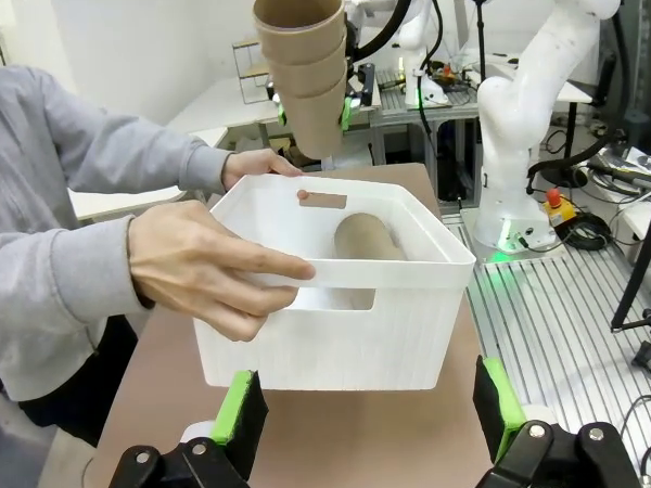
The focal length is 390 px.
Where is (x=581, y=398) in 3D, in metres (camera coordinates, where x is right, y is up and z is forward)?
(0.468, -0.280, 0.574)

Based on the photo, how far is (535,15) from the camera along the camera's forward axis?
2784 millimetres

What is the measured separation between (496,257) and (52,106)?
3.240ft

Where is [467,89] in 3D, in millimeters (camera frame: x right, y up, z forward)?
(807, 892, 2040)

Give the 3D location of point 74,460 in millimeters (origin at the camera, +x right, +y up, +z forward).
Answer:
(-1161, -980, 1345)

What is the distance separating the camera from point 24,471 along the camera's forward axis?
1280 millimetres

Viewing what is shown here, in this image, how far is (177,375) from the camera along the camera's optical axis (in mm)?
602

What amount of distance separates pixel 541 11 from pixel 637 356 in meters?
3.48

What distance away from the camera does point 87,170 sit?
21.85 inches

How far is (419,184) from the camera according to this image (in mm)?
961

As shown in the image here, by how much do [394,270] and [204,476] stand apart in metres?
0.22

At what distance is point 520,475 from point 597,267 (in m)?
0.99

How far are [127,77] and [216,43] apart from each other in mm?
1428

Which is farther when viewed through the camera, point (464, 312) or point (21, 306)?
point (464, 312)

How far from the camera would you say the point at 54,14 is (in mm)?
1307

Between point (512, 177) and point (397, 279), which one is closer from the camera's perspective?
point (397, 279)

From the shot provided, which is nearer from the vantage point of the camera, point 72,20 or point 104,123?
point 104,123

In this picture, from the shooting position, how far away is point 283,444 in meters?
0.48

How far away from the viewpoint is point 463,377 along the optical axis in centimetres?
52.2

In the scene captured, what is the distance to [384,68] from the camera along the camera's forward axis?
8.600 feet

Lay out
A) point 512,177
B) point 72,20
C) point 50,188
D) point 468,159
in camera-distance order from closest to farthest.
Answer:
point 50,188 < point 512,177 < point 72,20 < point 468,159

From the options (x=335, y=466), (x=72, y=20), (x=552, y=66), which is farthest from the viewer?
(x=72, y=20)

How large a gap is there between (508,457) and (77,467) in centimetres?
194.9
